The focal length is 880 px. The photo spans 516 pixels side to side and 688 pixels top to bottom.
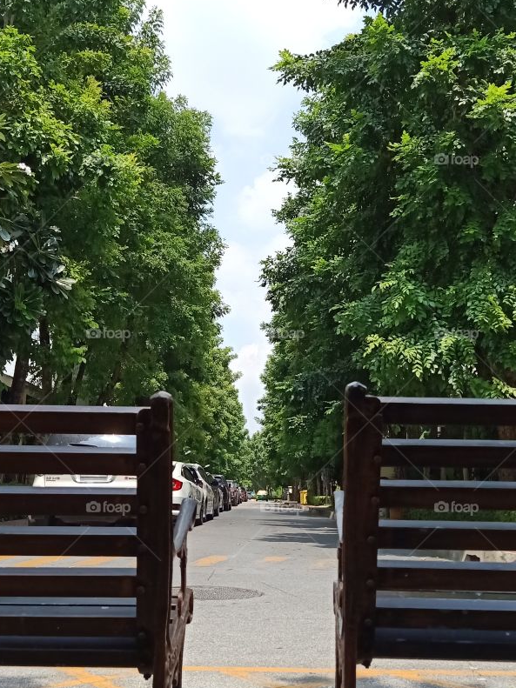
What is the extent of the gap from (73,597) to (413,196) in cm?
1498

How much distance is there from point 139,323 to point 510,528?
26895 millimetres

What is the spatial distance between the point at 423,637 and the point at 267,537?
752 inches

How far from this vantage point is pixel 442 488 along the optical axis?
8.03 ft

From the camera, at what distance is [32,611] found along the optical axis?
2.61m

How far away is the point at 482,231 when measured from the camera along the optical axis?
16.0 meters

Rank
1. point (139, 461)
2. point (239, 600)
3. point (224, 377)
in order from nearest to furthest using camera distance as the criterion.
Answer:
1. point (139, 461)
2. point (239, 600)
3. point (224, 377)

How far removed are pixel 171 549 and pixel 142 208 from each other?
22.7m

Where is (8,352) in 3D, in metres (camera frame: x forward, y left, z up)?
(18.81, 5.28, -0.17)

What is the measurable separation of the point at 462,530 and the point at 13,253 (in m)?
13.9

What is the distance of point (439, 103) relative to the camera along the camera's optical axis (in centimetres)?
1628

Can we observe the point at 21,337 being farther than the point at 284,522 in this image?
No

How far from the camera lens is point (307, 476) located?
51093 millimetres

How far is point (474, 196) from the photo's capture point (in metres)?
16.5

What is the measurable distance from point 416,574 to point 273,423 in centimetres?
4897

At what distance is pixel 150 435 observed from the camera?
2.39 m

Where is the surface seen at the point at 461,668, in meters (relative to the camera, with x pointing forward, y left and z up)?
(6.30, -1.41, -2.25)

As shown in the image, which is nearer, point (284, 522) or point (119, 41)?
point (119, 41)

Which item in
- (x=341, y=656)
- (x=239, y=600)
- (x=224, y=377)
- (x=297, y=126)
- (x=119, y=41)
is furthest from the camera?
(x=224, y=377)

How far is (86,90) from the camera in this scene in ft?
70.0

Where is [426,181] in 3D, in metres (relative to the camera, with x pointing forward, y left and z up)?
(15.72, -3.04, 2.93)

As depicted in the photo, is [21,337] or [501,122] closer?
[501,122]

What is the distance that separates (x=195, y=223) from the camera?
1351 inches
